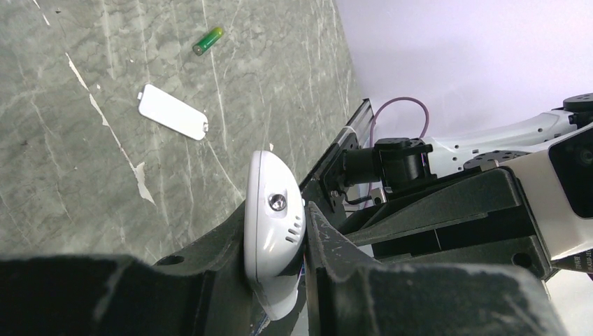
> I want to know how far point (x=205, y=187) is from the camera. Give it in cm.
Maybe 27.8 cm.
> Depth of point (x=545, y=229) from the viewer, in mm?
Depth: 158 mm.
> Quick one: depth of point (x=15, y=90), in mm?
Roughly 167 mm.
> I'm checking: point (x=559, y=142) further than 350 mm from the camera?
no
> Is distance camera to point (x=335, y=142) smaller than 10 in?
no
